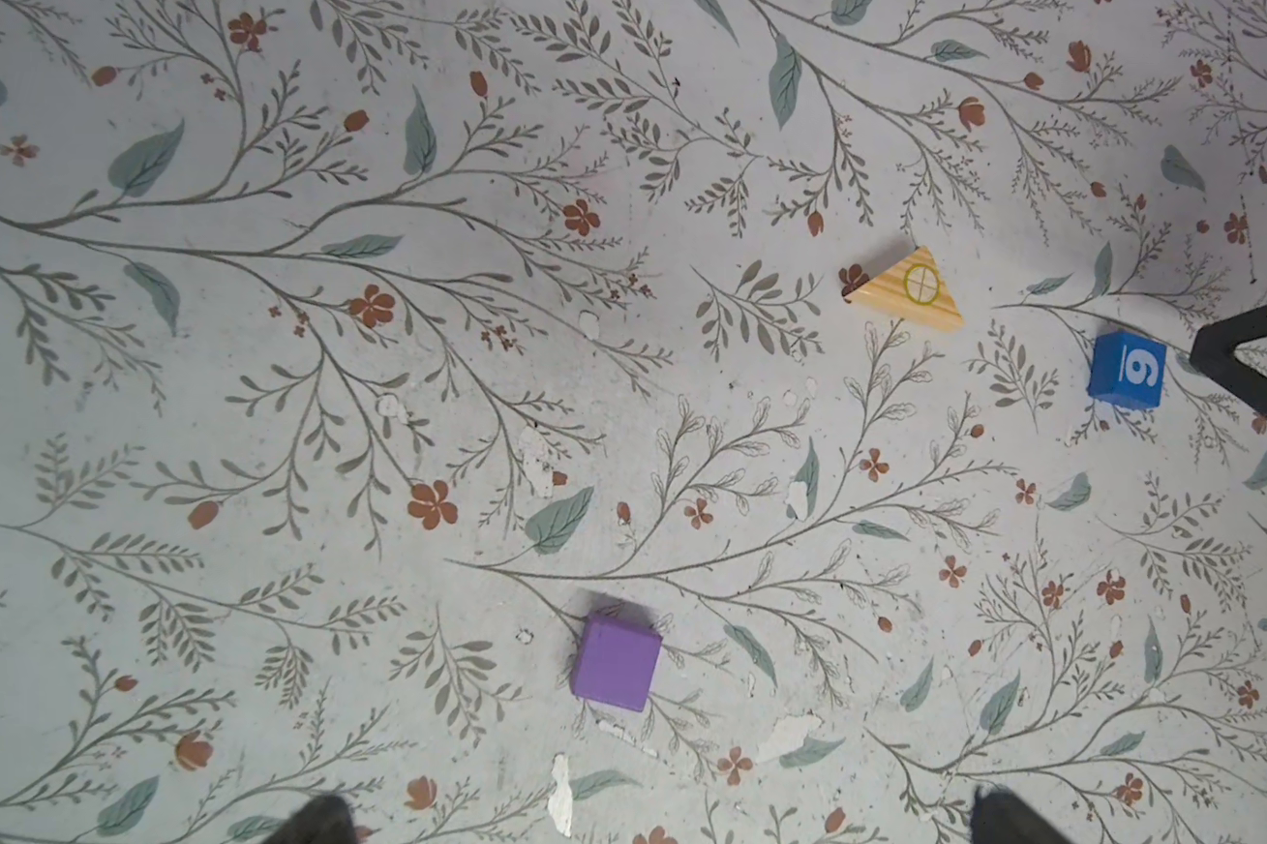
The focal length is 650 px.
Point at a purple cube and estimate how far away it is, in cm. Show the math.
Location: (617, 660)
Edge pixels: (578, 653), (653, 672)
Apparent size = √((653 - 578)² + (672 - 653)²) = 77 px
True size ≈ 3.1 cm
Depth = focal length × true size / apparent size = 650 × 3.1 / 77 = 26.2 cm
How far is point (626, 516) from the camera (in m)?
0.28
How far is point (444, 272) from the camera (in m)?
0.26
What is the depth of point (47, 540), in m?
0.23
